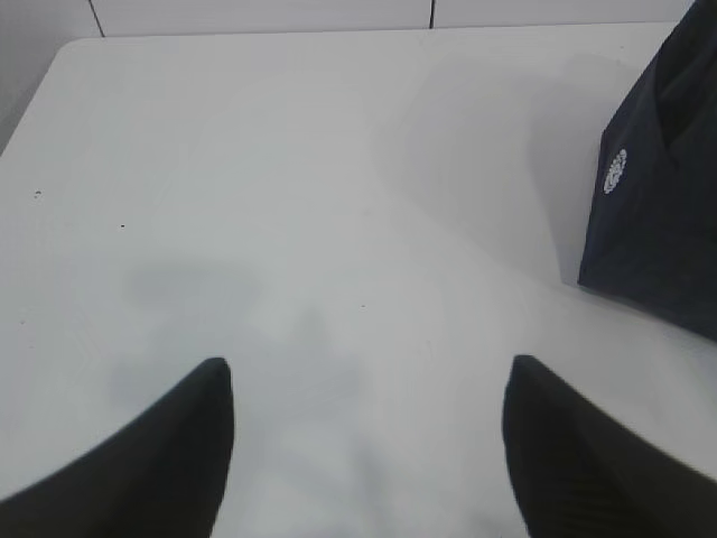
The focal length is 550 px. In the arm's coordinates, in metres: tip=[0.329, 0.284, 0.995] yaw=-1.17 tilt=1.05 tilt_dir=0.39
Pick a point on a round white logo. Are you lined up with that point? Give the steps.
Round white logo: pixel (616, 170)
Going straight down, the gripper lands: below the picture
Offset right in the picture ~ 0.196 m
Offset up in the picture ~ 0.265 m
Picture right, in the arm's axes = (cos(yaw), sin(yaw)) = (cos(-1.17), sin(-1.17)) = (0.390, -0.921)
Picture up, in the arm's axes = (-sin(yaw), cos(yaw)) = (0.921, 0.390)
Move = offset right * picture right + offset up * picture up = 0.196 * (0.390, -0.921) + 0.265 * (0.921, 0.390) = (0.321, -0.077) m
Target = tip + move = (0.329, 0.284) + (0.321, -0.077) = (0.650, 0.207) m
Distance to move = sqrt(0.321**2 + (-0.077)**2) = 0.330 m
Lined up (within 0.02 m)? 0.330 >= 0.02, so no
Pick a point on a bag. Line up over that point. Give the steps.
Bag: pixel (651, 241)
Going straight down, the gripper lands: below the picture
Offset right in the picture ~ 0.194 m
Offset up in the picture ~ 0.188 m
Picture right, in the arm's axes = (cos(yaw), sin(yaw)) = (cos(-1.17), sin(-1.17)) = (0.390, -0.921)
Picture up, in the arm's axes = (-sin(yaw), cos(yaw)) = (0.921, 0.390)
Move = offset right * picture right + offset up * picture up = 0.194 * (0.390, -0.921) + 0.188 * (0.921, 0.390) = (0.249, -0.105) m
Target = tip + move = (0.329, 0.284) + (0.249, -0.105) = (0.578, 0.179) m
Distance to move = sqrt(0.249**2 + (-0.105)**2) = 0.270 m
Lined up before moving (within 0.02 m)? 0.270 >= 0.02, so no
